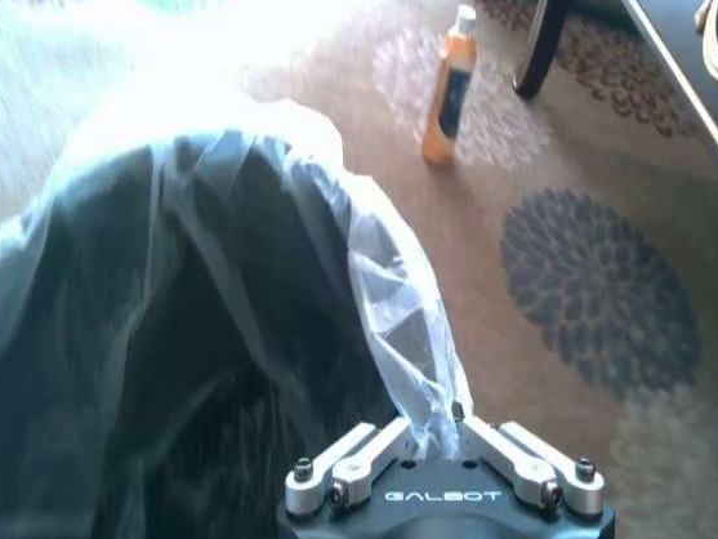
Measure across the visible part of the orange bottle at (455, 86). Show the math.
Real span ≈ 5.5 cm
Edge pixels: (436, 82), (467, 89)
Span in pixels = √((467 - 436)² + (89 - 82)²) = 32 px
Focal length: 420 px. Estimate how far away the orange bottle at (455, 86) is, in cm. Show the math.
Distance from the camera = focal length × real span / span in pixels = 420 × 5.5 / 32 = 72.2 cm
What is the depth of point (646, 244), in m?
0.820
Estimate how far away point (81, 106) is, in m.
0.699
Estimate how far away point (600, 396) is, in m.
0.603
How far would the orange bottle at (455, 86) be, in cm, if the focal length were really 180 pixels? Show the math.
Distance from the camera = focal length × real span / span in pixels = 180 × 5.5 / 32 = 30.9 cm
